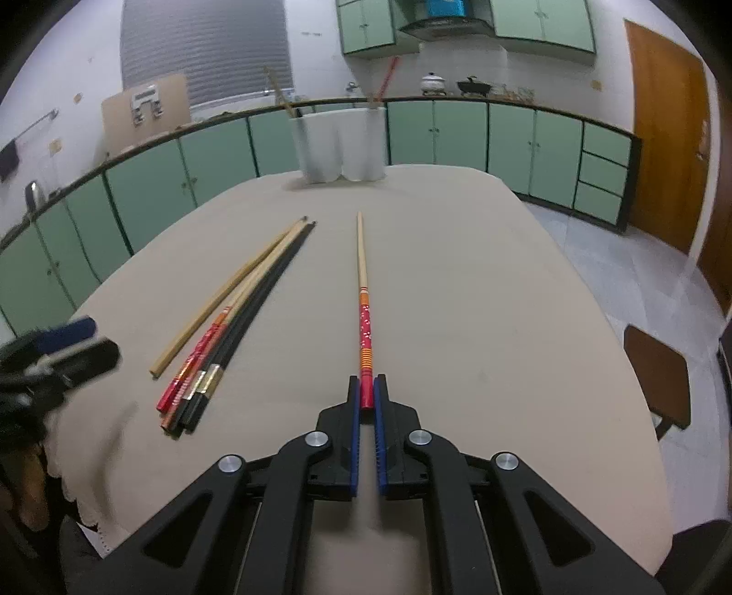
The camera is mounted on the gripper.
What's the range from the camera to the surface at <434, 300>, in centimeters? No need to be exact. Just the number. 18
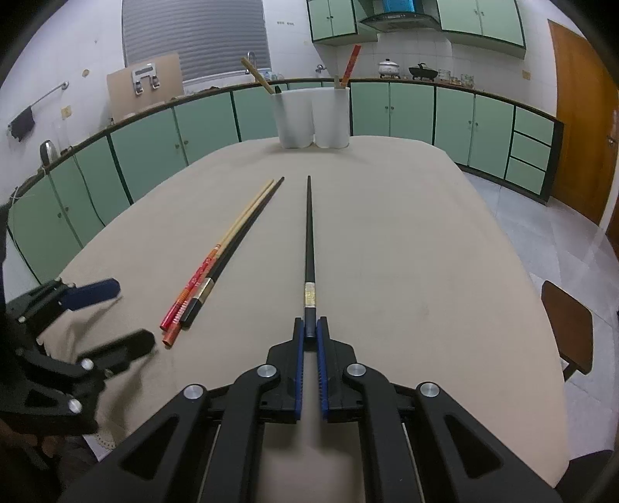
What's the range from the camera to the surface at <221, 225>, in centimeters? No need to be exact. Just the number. 24
